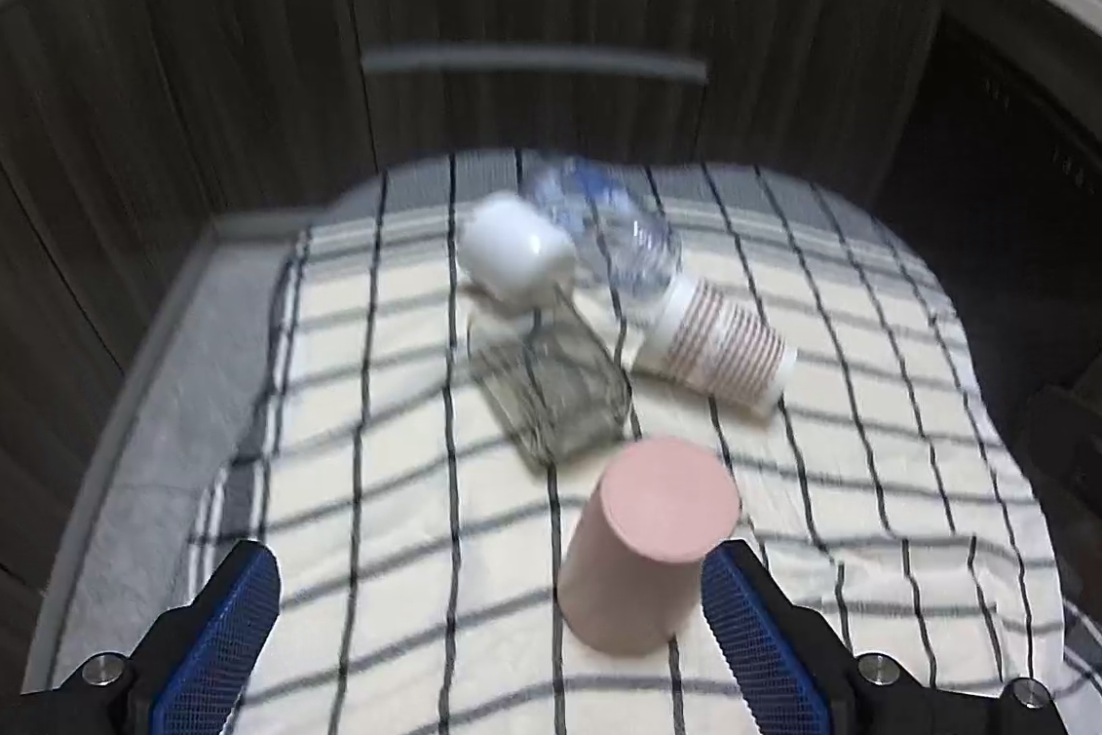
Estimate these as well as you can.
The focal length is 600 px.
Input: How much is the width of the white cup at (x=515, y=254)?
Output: 8.2 centimetres.
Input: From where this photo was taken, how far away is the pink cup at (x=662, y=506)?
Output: 22.3 centimetres.
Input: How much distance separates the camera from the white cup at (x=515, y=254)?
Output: 39.4 centimetres.
